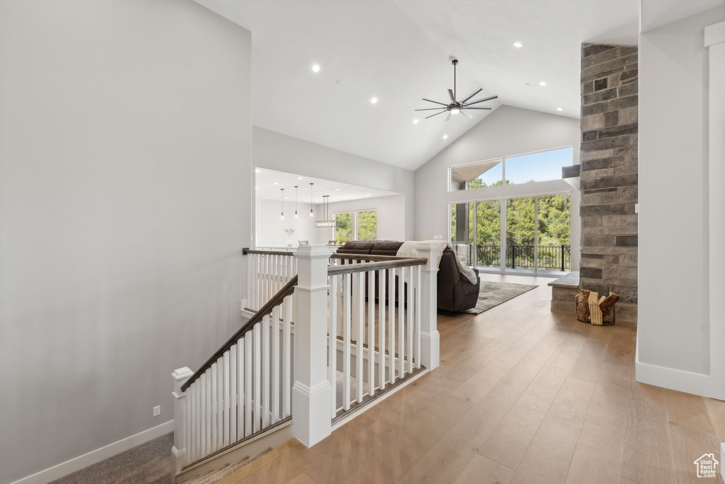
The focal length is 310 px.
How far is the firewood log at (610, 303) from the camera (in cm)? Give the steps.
Edge pixels: (619, 295), (602, 313)
True size ≈ 28.3 cm
Size in the image = sqrt((619 - 602)^2 + (313 - 295)^2) = 25 px
Distance from the camera = focal length * true size / size in the image = 310 * 28.3 / 25 = 350.9 cm
